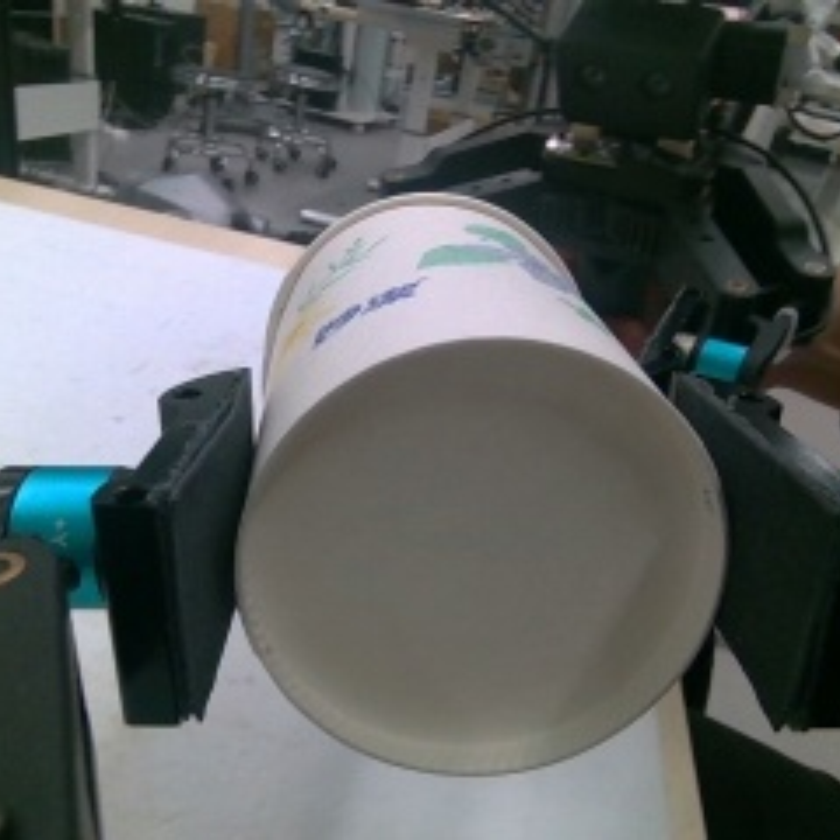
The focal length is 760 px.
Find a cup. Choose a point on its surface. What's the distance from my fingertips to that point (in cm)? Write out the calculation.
Where the fingertips would meet: at (457, 469), depth: about 11.4 cm
Cup: at (474, 526), depth: about 8.1 cm
Forward = object depth - fingertip depth = 8.1 - 11.4 = -3.3 cm
Right of the fingertips: about -0.1 cm
Down from the fingertips: about 0.4 cm
Straight-line distance = sqrt(forward^2 + right^2 + down^2) = sqrt((-3.3)^2 + (-0.1)^2 + 0.4^2) = 3.3 cm
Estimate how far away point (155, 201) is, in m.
1.956
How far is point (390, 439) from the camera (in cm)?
7.9
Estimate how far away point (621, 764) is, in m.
0.217
